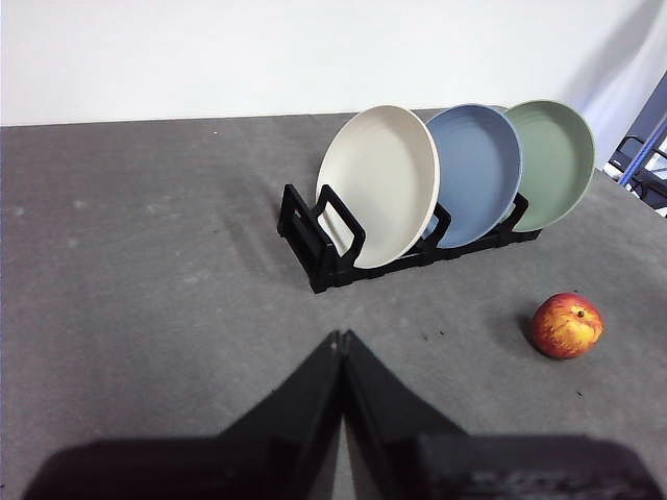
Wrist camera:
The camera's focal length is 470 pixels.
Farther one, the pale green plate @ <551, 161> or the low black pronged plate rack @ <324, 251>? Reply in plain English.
The pale green plate, by depth.
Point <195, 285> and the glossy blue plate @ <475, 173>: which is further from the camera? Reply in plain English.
The farther one is the glossy blue plate @ <475, 173>.
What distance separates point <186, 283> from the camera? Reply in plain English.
Its depth is about 53.9 centimetres.
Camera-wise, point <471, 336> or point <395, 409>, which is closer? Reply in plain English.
Point <395, 409>, by the look of it.
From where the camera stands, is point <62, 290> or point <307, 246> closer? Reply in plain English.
Point <62, 290> is closer.
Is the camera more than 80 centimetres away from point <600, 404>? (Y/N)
N
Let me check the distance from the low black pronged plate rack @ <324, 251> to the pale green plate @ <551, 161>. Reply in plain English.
~39.9 centimetres
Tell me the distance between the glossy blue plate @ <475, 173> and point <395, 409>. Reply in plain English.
Somewhere around 60.5 centimetres.
